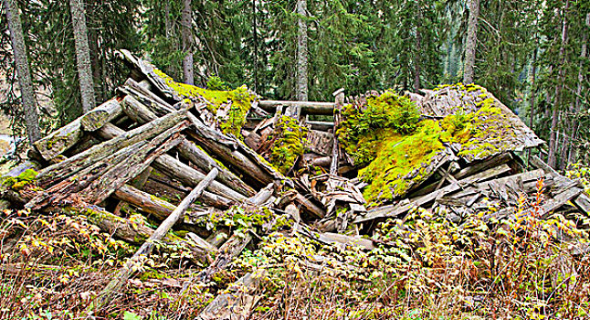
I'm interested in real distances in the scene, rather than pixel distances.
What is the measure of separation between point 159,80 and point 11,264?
12.9 feet

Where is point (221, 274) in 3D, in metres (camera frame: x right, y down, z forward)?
(-0.91, 1.42, 4.05)

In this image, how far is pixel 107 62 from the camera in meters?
12.7

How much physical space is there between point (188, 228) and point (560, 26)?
62.3 feet

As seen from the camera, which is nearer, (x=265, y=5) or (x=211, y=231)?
(x=211, y=231)

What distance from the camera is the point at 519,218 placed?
10.5ft

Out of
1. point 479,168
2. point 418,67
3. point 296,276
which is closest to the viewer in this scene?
point 296,276

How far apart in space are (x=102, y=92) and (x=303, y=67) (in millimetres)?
7704

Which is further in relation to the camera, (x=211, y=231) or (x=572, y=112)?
(x=572, y=112)

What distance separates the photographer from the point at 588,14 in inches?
549

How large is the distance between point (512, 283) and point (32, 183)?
533cm

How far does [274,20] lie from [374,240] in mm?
11639

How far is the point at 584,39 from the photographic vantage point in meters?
14.1

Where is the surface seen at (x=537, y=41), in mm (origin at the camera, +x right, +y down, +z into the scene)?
(12661, -6176, 17094)

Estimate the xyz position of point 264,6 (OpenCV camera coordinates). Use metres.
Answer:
(-1.37, -6.84, 14.63)

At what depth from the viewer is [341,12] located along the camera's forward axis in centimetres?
1070

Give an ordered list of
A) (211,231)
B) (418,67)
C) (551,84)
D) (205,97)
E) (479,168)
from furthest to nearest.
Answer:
(418,67), (551,84), (205,97), (479,168), (211,231)

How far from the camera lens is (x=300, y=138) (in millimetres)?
7191

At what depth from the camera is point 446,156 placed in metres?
5.80

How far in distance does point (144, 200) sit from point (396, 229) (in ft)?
11.6

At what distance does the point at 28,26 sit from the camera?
1163 centimetres

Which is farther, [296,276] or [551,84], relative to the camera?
[551,84]

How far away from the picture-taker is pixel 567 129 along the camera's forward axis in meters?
14.7
